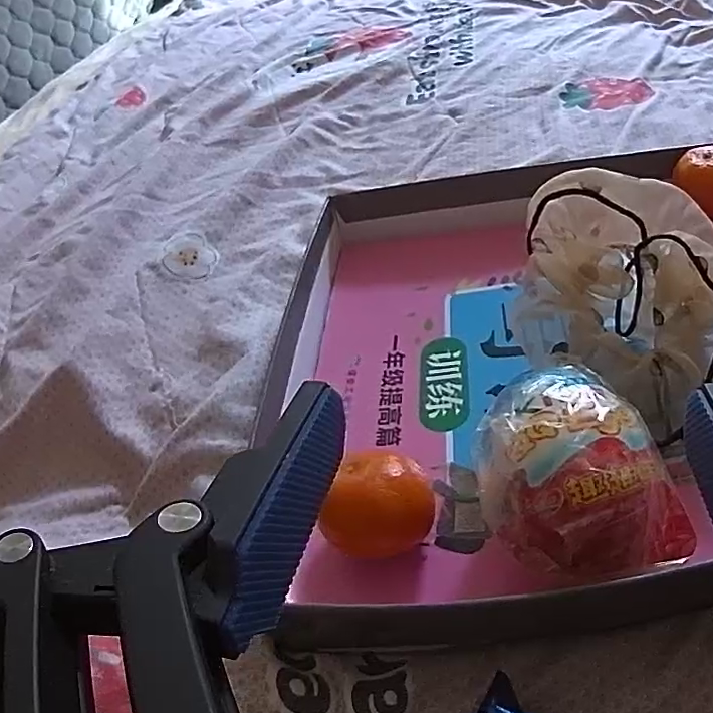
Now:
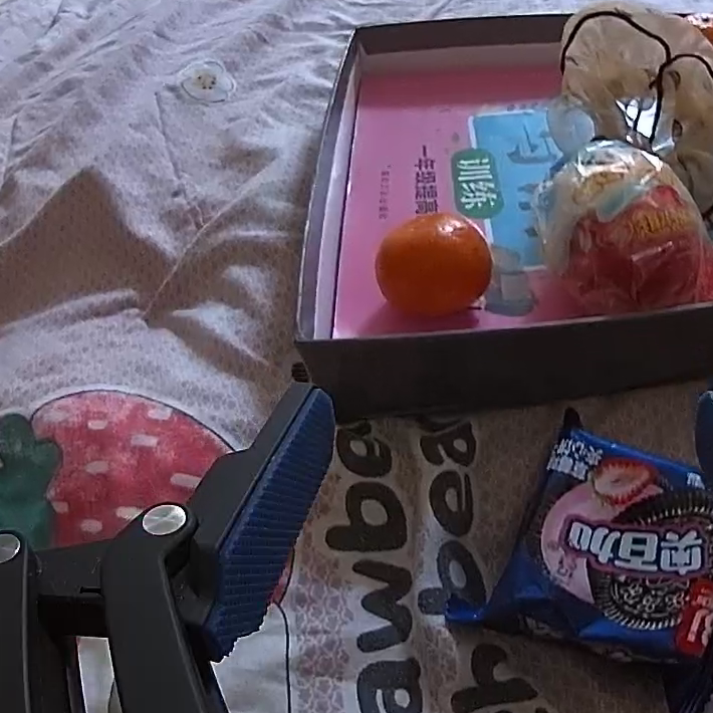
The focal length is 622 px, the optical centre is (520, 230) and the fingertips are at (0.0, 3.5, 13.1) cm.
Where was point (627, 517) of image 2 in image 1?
out of view
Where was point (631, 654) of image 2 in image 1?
out of view
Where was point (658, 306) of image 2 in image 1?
[592, 578]
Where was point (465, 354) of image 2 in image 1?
[394, 620]
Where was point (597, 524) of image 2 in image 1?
out of view
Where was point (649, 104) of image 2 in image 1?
[628, 289]
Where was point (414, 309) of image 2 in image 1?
[356, 554]
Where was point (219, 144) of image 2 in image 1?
[197, 329]
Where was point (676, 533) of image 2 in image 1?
out of view
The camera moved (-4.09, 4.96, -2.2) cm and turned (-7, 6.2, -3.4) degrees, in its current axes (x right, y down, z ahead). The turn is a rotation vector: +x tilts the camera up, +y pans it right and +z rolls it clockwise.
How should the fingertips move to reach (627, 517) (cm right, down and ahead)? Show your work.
Same point in image 1: out of view, so can't triangulate
Depth by eye ~ 13.9 cm
Right of the camera ~ 2.6 cm
Down from the camera ~ 7.0 cm
From the fingertips = (right, down, depth) - fingertips = (2.6, 7.0, 13.9) - (0.0, 3.5, 13.1) = (2.6, 3.5, 0.8) cm
Is that point where the fingertips would close? no
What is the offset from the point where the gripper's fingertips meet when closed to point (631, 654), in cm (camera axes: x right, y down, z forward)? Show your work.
Same point in image 1: out of view, so can't triangulate
Depth by eye ~ 11.7 cm
Right of the camera ~ 2.5 cm
Down from the camera ~ 9.7 cm
From the fingertips = (right, down, depth) - fingertips = (2.5, 9.7, 11.7) - (0.0, 3.5, 13.1) = (2.5, 6.2, -1.4) cm
Is that point where the fingertips would close? no
